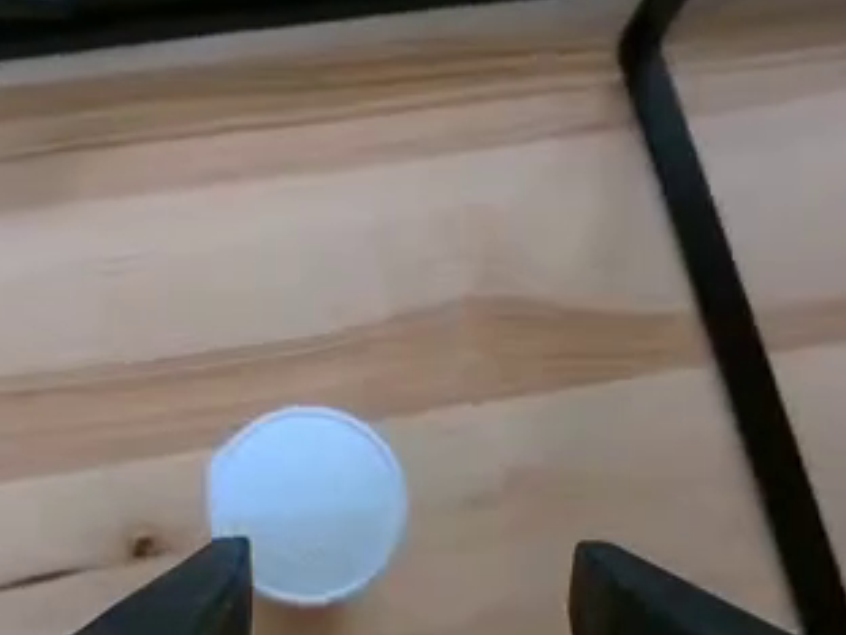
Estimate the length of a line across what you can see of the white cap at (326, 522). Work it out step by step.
True span ≈ 2.6 cm
Opposite edges: (248, 424), (372, 579)
Span in pixels = sqrt((372 - 248)^2 + (579 - 424)^2) = 198 px
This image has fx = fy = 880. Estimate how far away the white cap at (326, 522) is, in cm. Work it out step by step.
Distance from the camera = focal length * true span / span in pixels = 880 * 2.6 / 198 = 11.6 cm
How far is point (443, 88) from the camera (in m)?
0.203
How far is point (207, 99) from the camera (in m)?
0.198
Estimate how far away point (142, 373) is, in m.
0.185
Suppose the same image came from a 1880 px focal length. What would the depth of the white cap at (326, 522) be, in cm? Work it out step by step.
Distance from the camera = focal length * true span / span in pixels = 1880 * 2.6 / 198 = 24.7 cm
